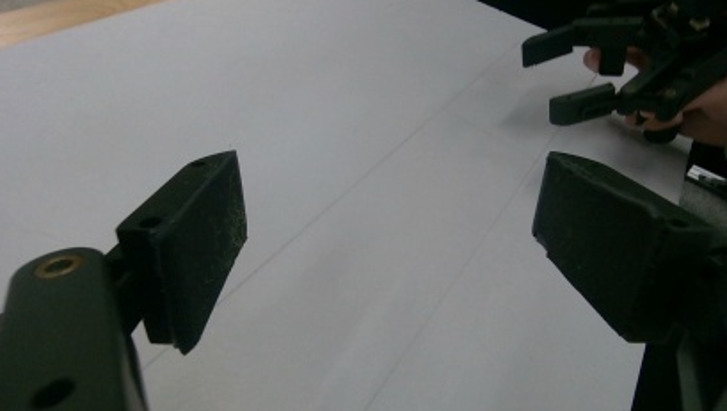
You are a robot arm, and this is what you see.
The spot at (256, 228) lies at roughly 24 cm from the camera.
From where the picture was taken, the spot at (559, 310) is about 23 cm away.
Along the viewing axis, the spot at (379, 59) lies beyond the spot at (596, 56) by 6 cm.
Ranking the spot at (532, 136) and the spot at (276, 225) by depth, the farther comes out as the spot at (532, 136).
Along the camera's viewing axis, the spot at (722, 52) is 25 cm out.
The Euclidean distance from the spot at (379, 59) to the spot at (559, 310) measures 28 cm.
